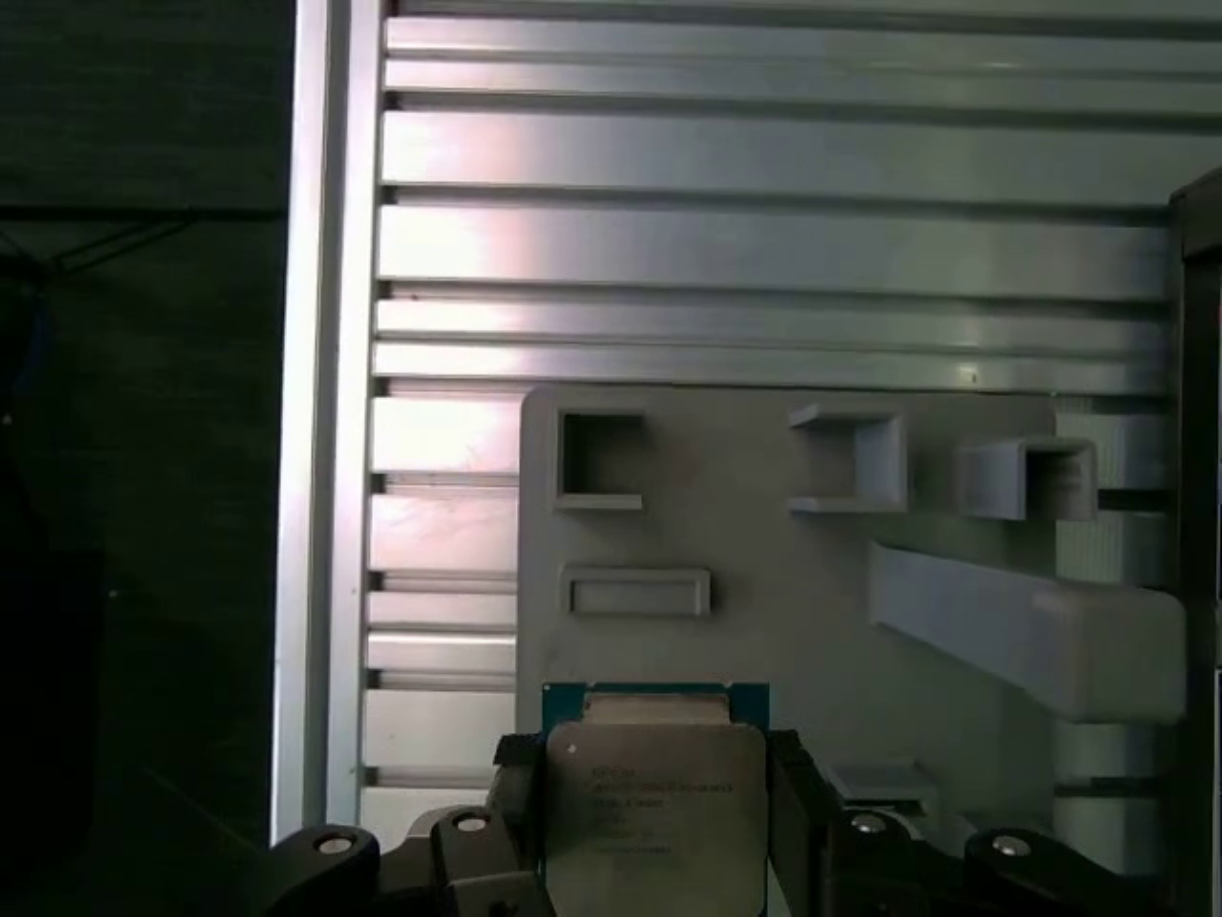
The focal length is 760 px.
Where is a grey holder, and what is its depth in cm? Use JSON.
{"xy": [1093, 650], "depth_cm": 16.3}
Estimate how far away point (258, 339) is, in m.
1.171
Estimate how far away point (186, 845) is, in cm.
113.1
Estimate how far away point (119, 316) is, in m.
1.169
